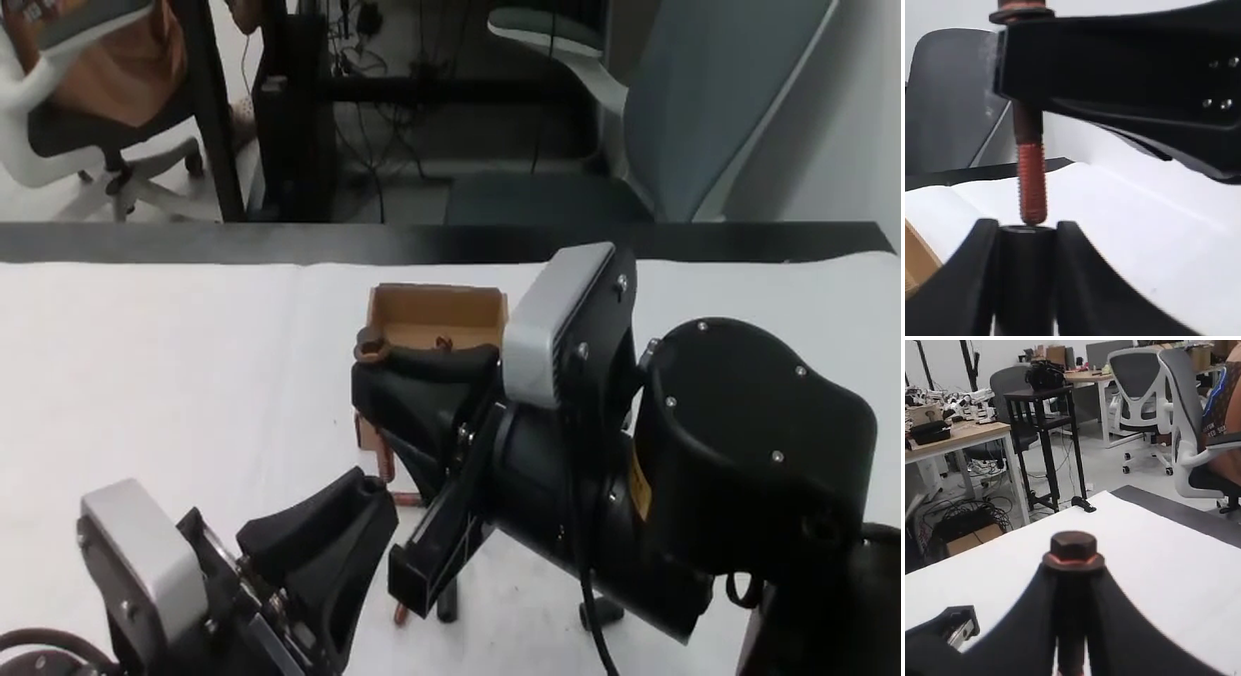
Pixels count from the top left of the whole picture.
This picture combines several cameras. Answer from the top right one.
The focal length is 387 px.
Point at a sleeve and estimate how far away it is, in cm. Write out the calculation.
Pixel: (1023, 292)
Endpoints: (998, 288), (1054, 289)
Apparent size = sqrt((1054 - 998)^2 + (289 - 288)^2) = 56 px
True size ≈ 1.5 cm
Distance from the camera = focal length * true size / apparent size = 387 * 1.5 / 56 = 10.4 cm
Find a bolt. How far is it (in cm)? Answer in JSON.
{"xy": [1029, 180], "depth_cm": 12.2}
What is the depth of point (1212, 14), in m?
0.105
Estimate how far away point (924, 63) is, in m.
1.206
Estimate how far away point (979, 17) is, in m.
1.176
